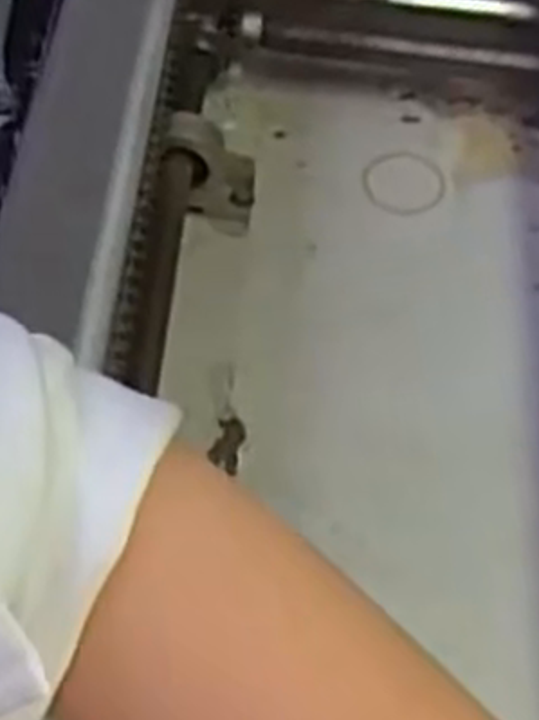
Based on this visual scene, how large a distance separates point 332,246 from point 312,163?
6.2 centimetres

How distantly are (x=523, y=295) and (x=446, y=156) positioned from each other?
10.3 centimetres

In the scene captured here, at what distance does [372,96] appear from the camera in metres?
0.793

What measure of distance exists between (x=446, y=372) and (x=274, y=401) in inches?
3.33

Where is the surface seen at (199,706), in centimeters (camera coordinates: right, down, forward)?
(-1.9, 9.0, 35.8)

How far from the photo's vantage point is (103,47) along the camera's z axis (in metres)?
0.595

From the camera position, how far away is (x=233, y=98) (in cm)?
77.2

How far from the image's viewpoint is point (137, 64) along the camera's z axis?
0.581 metres

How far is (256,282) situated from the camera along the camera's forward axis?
0.685m

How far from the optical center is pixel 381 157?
29.43 inches

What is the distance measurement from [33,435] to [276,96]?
0.479 meters

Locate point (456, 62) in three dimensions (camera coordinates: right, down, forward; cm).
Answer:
(10.6, -17.0, 78.0)

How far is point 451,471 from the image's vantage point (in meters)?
0.625

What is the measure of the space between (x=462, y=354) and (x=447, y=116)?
19.2 cm

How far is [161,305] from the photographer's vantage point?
68.4 centimetres

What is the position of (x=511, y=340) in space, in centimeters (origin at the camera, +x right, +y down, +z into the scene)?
(11.6, -1.0, 67.1)

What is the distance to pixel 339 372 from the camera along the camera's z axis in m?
0.645

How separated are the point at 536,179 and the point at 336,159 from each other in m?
0.111
